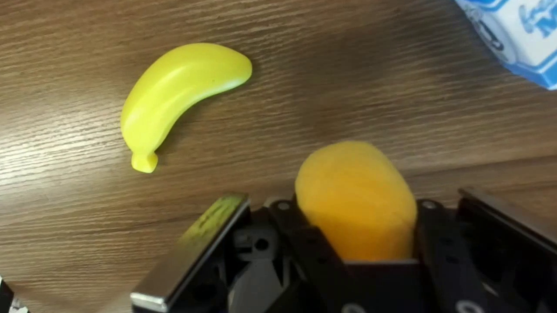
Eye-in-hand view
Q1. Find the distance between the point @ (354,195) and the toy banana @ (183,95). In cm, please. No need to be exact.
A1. 11

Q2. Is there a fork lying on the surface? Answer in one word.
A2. No

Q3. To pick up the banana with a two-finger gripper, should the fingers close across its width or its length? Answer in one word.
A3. Width

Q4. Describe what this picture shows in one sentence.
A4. A dark gripper is at a rounded orange-yellow object above a brown wood-grain surface, with a yellow banana to the left and part of a blue and white package in the upper right corner.

